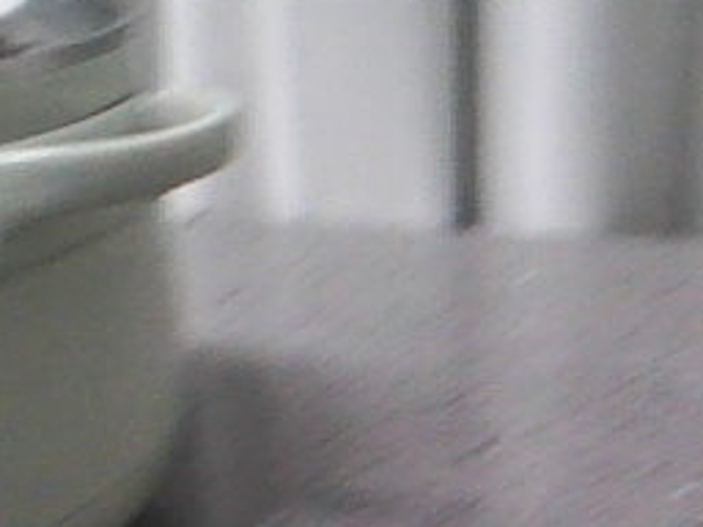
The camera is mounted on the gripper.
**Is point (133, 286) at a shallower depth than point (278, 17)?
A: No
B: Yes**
B

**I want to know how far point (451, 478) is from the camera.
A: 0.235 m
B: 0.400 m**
B

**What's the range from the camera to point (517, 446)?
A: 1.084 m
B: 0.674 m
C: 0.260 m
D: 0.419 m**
D

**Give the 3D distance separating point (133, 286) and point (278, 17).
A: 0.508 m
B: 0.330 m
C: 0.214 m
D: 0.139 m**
B

